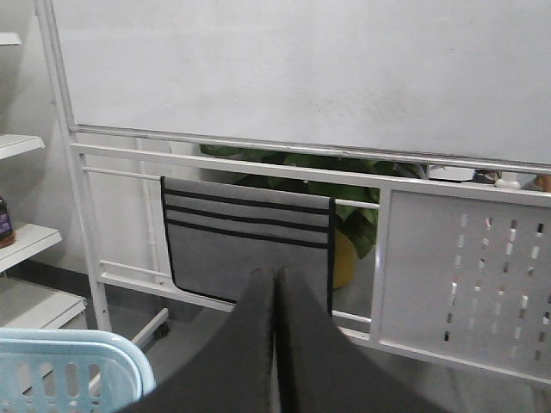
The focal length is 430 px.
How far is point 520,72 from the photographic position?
64.7 cm

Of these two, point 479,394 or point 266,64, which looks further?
point 479,394

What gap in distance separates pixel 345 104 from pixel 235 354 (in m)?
0.720

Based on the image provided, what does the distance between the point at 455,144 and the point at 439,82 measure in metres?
0.108

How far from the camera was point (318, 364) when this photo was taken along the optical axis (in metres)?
0.072

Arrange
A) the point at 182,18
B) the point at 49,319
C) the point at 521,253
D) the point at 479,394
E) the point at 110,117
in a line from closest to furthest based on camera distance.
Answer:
the point at 521,253
the point at 182,18
the point at 110,117
the point at 479,394
the point at 49,319

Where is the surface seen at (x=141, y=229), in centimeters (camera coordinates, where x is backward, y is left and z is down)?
(-150.1, 46.2, 12.5)

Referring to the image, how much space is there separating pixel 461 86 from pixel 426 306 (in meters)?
0.424

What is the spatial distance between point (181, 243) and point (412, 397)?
975 mm

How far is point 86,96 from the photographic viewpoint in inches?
38.14

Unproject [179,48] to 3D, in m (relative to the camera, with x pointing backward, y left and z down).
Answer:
(-0.838, 0.184, -0.285)

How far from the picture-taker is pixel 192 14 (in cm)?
80.5

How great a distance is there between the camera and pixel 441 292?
0.818 m

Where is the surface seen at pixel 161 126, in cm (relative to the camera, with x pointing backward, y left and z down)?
(-92.0, 24.1, -14.4)

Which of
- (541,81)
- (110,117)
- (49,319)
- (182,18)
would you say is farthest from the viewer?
(49,319)

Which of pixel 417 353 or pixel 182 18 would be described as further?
pixel 417 353

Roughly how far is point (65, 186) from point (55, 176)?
0.055m

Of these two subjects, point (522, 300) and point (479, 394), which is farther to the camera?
point (479, 394)

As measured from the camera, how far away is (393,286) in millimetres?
852

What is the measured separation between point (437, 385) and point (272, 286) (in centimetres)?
141.9

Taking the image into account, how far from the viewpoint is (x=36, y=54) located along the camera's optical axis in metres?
1.423

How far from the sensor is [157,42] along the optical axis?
852 mm

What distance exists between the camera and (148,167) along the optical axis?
1407mm
